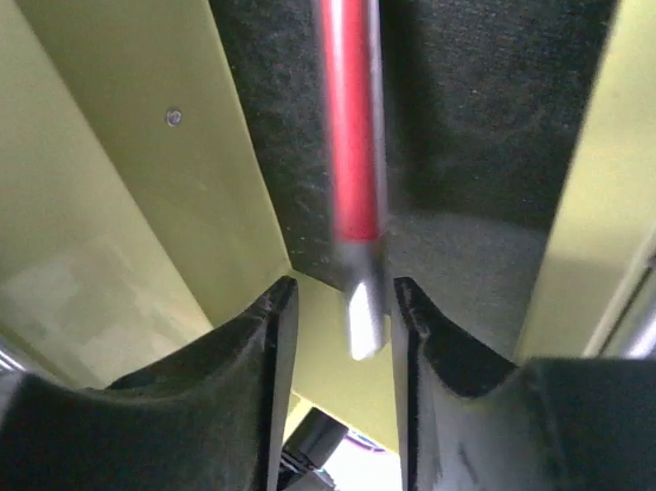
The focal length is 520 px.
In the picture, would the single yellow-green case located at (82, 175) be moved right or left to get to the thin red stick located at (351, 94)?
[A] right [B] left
A
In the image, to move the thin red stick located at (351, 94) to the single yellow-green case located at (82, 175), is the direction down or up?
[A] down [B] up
A
